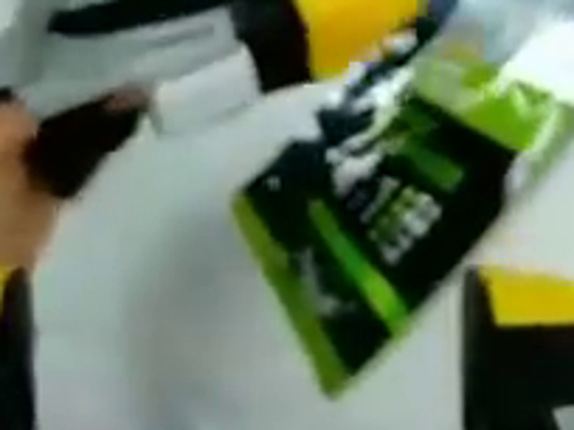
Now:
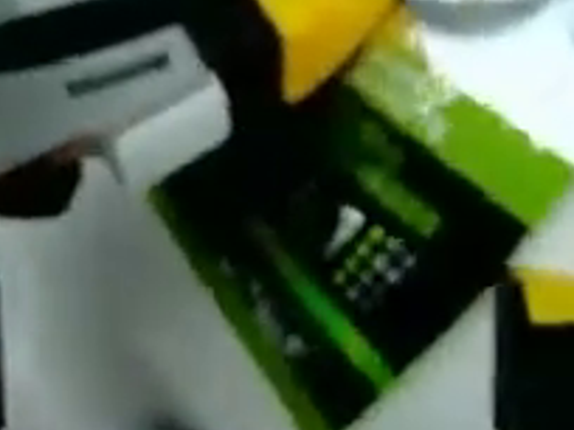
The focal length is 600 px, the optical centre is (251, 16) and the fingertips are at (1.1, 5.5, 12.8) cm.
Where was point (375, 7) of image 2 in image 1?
[409, 8]
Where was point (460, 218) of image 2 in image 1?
[478, 169]
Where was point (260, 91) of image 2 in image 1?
[287, 64]
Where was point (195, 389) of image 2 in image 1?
[230, 347]
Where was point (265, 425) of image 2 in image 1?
[288, 377]
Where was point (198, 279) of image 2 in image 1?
[251, 252]
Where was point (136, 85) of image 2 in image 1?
[183, 47]
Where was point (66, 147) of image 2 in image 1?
[120, 93]
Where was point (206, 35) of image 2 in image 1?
[244, 14]
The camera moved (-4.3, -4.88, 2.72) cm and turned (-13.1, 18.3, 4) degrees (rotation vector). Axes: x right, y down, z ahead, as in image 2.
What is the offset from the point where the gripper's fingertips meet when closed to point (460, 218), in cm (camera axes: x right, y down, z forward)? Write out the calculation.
In image 1: (478, 169)
Lens distortion: significant, but it mostly cancels in the depth
Without the rotation = (478, 169) rotated by (13.1, -18.3, -4) degrees = (277, 14)
Shift in y = 14 - 218 = -204 px
Pixels from centre = 14 - 16 = -2 px
Depth = (focal length · move down - pixels from centre · move ahead) / shift = (600 · (-4.88) - (-2) · 2.72) / (-204) = (-2928 - (-5.44)) / (-204) = -2922.56 / (-204) = 14.3 cm
Right of the camera ≈ 5.4 cm
Down from the camera ≈ 5.3 cm
Offset = (right, down, depth) - fingertips = (5.4, 5.3, 14.3) - (1.1, 5.5, 12.8) = (4.3, -0.2, 1.5) cm
Is that point where the fingertips would close? no
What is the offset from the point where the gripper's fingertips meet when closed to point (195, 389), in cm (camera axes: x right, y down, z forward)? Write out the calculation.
In image 1: (230, 347)
Lens distortion: too large to triangulate
Depth by eye ≈ 16.3 cm
Right of the camera ≈ -1.8 cm
Down from the camera ≈ 11.9 cm
Offset = (right, down, depth) - fingertips = (-1.8, 11.9, 16.3) - (1.1, 5.5, 12.8) = (-2.9, 6.4, 3.5) cm
Is that point where the fingertips would close? no
